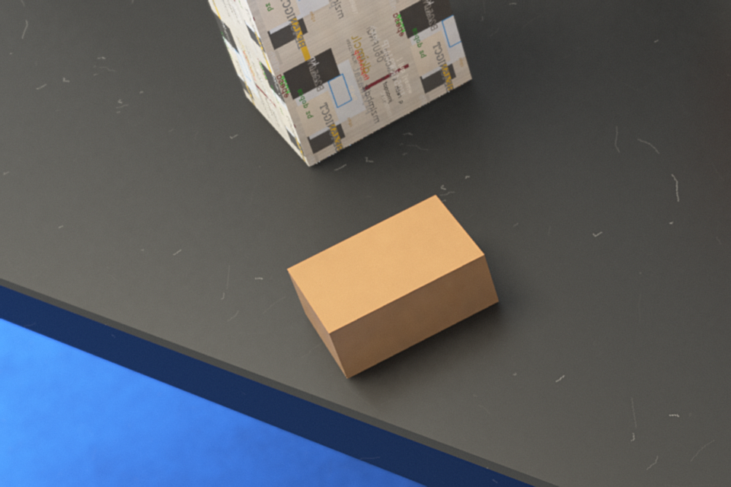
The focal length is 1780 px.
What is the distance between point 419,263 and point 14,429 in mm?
1158

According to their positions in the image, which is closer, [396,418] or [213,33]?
[396,418]

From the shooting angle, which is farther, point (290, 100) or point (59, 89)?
point (59, 89)

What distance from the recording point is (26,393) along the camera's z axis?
1.76 metres

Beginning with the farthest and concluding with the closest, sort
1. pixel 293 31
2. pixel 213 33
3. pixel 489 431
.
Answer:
pixel 213 33 → pixel 293 31 → pixel 489 431

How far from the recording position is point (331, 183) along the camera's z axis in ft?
2.38

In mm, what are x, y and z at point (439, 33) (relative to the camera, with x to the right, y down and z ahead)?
(30, -86, 732)

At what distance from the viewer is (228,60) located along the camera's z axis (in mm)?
815

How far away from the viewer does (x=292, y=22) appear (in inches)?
27.47

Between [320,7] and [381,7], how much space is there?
27 mm

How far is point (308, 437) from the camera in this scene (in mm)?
659

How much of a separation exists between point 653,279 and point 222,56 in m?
0.27

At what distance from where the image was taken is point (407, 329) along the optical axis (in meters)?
0.64

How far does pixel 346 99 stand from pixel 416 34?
0.128 feet

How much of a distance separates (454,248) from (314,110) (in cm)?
11.4

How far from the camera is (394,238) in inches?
25.70

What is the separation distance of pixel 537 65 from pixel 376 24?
0.08m

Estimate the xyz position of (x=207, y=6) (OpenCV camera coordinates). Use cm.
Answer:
(-7.6, -11.4, 85.5)

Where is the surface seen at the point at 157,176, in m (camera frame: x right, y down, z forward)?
(-0.089, -0.029, 0.763)

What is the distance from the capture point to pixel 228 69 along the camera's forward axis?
0.81 m

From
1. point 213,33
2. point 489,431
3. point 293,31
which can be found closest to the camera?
point 489,431

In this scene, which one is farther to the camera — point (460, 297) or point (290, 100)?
point (290, 100)

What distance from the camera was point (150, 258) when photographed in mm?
722
